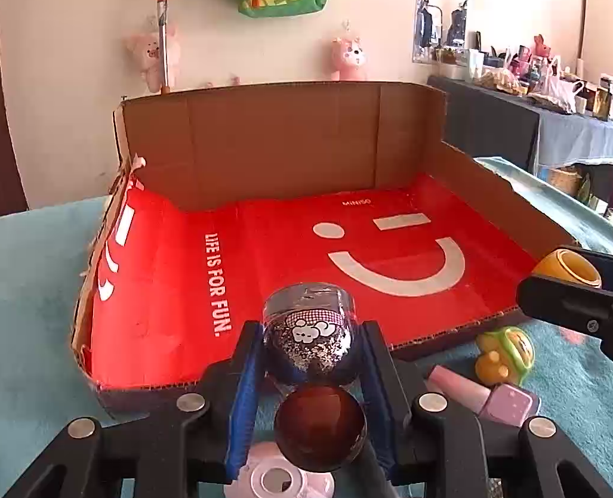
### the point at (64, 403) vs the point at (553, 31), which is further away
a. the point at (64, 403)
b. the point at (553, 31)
b

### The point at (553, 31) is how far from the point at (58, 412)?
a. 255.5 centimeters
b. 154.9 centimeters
a

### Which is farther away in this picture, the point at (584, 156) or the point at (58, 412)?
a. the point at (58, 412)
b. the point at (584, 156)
b

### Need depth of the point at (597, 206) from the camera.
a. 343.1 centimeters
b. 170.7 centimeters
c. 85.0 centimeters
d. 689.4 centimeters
b

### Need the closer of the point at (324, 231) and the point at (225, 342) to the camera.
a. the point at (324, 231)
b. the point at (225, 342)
b

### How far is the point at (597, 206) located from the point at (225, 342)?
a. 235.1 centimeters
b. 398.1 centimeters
a

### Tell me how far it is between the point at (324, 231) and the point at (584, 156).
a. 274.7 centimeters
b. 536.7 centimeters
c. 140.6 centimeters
c

